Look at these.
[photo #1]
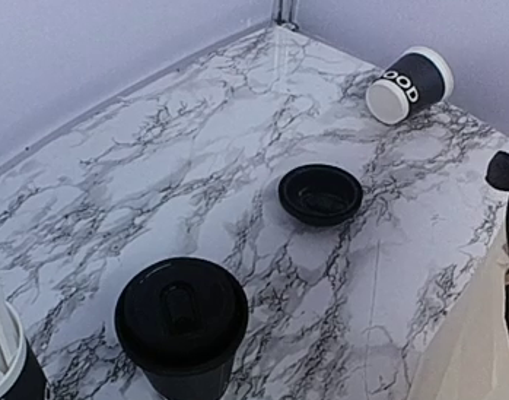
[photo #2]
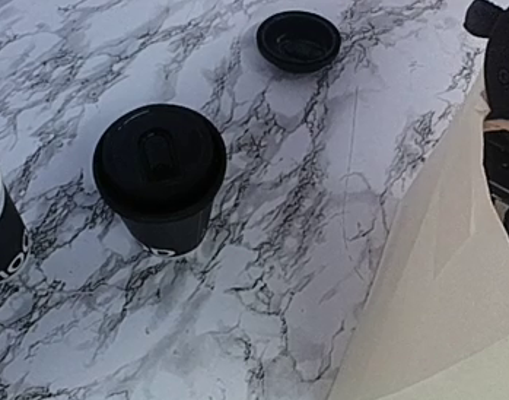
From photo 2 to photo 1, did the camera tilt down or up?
up
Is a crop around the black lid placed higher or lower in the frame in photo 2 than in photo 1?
higher
